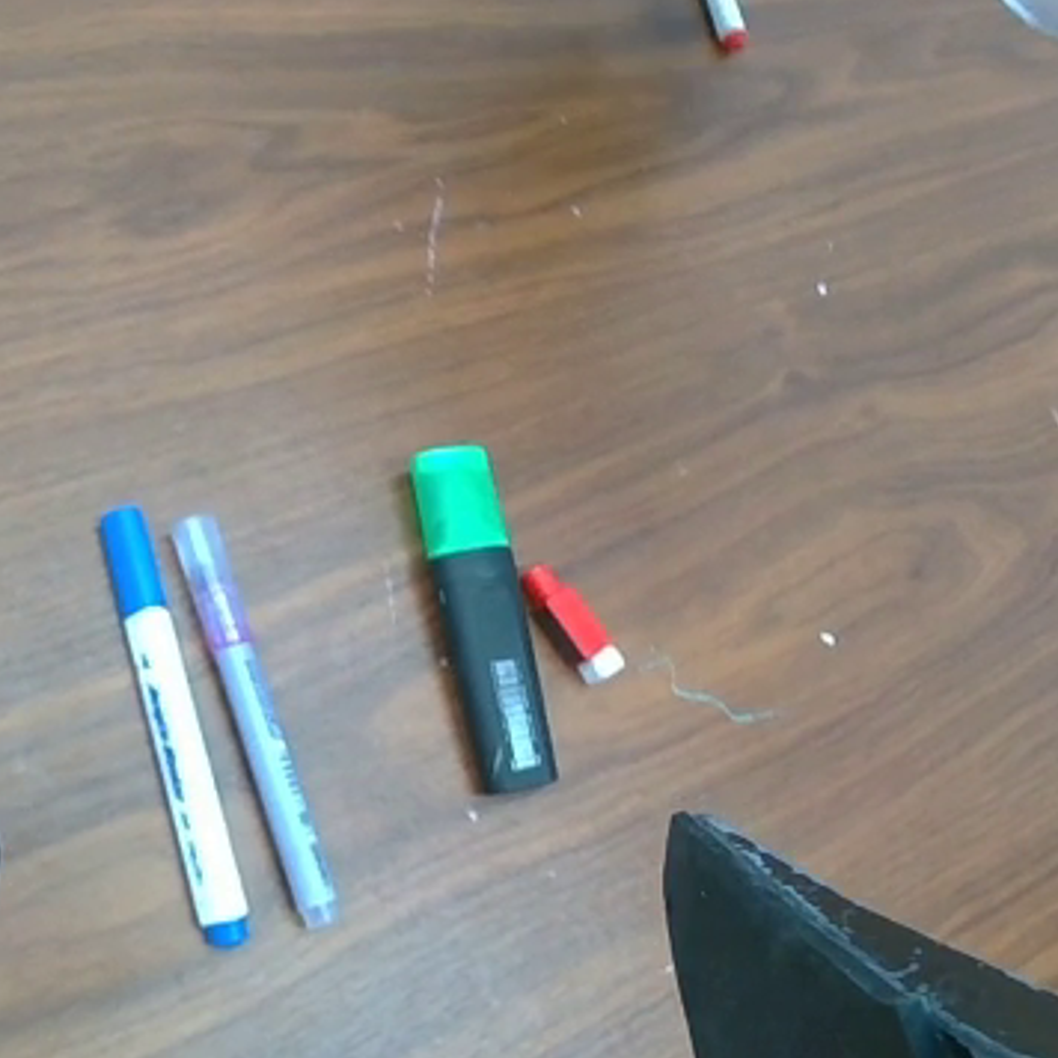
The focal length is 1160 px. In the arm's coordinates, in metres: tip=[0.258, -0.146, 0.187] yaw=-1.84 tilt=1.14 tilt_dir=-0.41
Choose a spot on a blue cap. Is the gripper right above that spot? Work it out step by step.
Blue cap: pixel (126, 533)
Where the gripper would land: (147, 907)
Error right in the picture ≈ -0.013 m
Error up in the picture ≈ 0.100 m
Picture right, in the arm's axes = (cos(yaw), sin(yaw)) = (cos(-1.84), sin(-1.84)) = (-0.266, -0.964)
Picture up, in the arm's axes = (-sin(yaw), cos(yaw)) = (0.964, -0.266)
Move = error right × picture right + error up × picture up = -0.013 × (-0.266, -0.964) + 0.100 × (0.964, -0.266) = (0.100, -0.014) m
Goal = tip + move = (0.258, -0.146) + (0.100, -0.014) = (0.358, -0.160) m
Distance to move = √(0.100² + (-0.014)²) = 0.101 m
Lined up (within 0.02 m)? 0.101 ≥ 0.02, so no
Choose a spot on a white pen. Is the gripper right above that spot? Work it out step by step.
White pen: pixel (167, 702)
Where the gripper would land: (147, 907)
Error right in the picture ≈ 0.002 m
Error up in the picture ≈ 0.053 m
Picture right, in the arm's axes = (cos(yaw), sin(yaw)) = (cos(-1.84), sin(-1.84)) = (-0.266, -0.964)
Picture up, in the arm's axes = (-sin(yaw), cos(yaw)) = (0.964, -0.266)
Move = error right × picture right + error up × picture up = 0.002 × (-0.266, -0.964) + 0.053 × (0.964, -0.266) = (0.051, -0.016) m
Goal = tip + move = (0.258, -0.146) + (0.051, -0.016) = (0.309, -0.162) m
Distance to move = √(0.051² + (-0.016)²) = 0.053 m
Lined up (within 0.02 m)? 0.053 ≥ 0.02, so no
